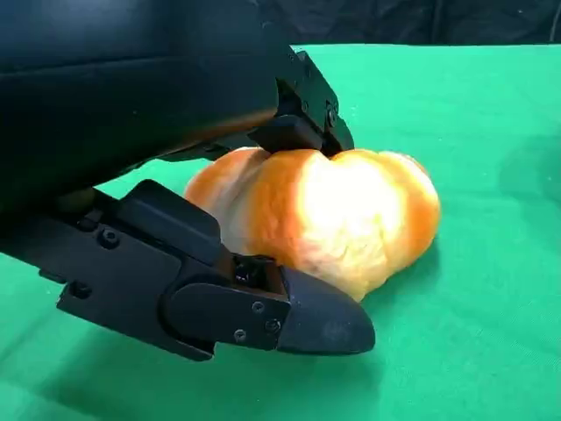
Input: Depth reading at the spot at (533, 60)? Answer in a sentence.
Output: The picture puts the spot at (533, 60) at a depth of 34.7 cm.
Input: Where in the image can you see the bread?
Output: (351, 216)
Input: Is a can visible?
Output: No
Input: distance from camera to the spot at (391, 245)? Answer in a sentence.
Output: The camera sees the spot at (391, 245) at a depth of 11.4 cm.
